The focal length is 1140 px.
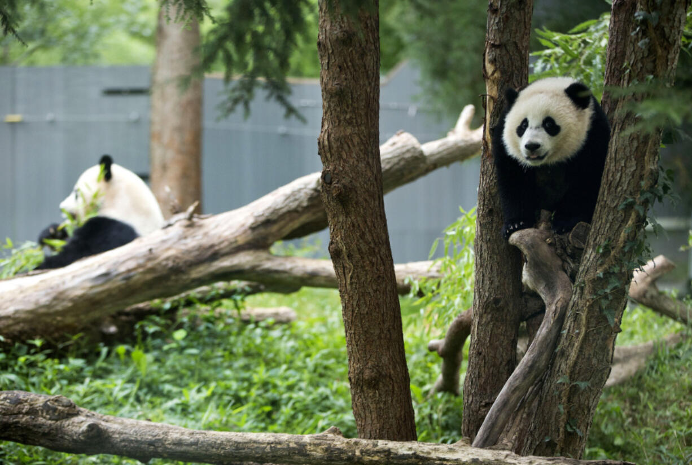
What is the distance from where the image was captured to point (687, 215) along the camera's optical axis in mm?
13977

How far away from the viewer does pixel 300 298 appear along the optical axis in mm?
14070

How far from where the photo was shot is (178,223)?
8.80 metres

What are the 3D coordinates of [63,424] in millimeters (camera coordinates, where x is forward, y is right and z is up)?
(4352, -1075, -732)

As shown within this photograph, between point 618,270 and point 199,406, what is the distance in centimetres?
403

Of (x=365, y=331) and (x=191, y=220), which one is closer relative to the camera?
(x=365, y=331)

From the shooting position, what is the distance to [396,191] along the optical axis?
18.2m

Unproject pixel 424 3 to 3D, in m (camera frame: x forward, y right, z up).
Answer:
(14.12, 0.97, 2.84)

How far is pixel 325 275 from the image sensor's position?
9.02m

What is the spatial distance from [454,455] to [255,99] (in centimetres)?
1543

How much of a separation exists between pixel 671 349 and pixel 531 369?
3.83m

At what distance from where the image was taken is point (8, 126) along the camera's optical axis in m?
17.8

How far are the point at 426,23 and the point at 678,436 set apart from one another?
9.90m

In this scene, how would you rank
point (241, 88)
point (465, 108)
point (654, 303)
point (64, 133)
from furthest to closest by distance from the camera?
1. point (64, 133)
2. point (465, 108)
3. point (654, 303)
4. point (241, 88)

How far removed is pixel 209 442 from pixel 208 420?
8.87 feet

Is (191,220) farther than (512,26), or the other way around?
(191,220)

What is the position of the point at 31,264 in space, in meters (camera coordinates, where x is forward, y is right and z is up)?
(9.99, -2.75, -0.28)

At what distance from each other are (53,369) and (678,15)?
5.44 meters

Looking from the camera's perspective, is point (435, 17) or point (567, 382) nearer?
point (567, 382)

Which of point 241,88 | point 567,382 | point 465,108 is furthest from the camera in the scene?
point 465,108

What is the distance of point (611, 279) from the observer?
3930mm

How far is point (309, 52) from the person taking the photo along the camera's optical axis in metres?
25.0

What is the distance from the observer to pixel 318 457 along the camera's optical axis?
383 cm
